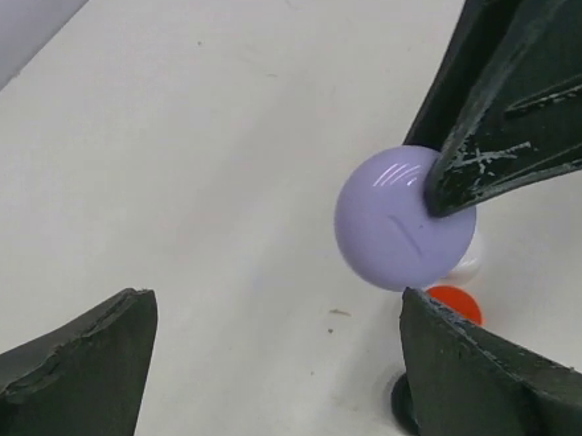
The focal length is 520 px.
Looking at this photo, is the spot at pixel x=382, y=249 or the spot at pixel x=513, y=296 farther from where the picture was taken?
the spot at pixel x=513, y=296

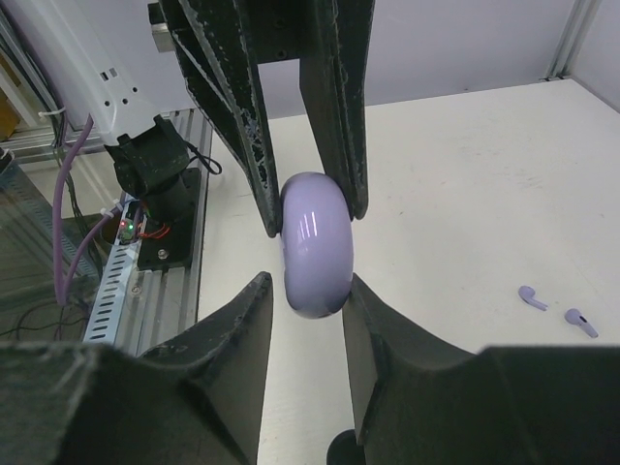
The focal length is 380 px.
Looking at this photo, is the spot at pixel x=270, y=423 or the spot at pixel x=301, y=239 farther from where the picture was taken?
the spot at pixel x=270, y=423

